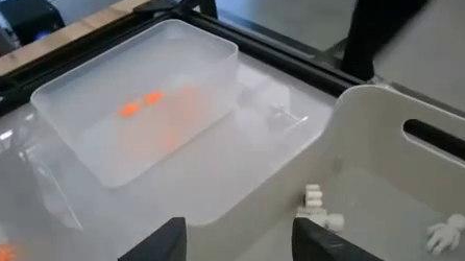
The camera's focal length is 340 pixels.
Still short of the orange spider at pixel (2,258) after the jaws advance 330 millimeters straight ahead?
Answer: no
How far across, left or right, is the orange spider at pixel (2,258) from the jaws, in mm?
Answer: left 197 millimeters
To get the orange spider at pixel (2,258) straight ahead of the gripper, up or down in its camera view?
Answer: down
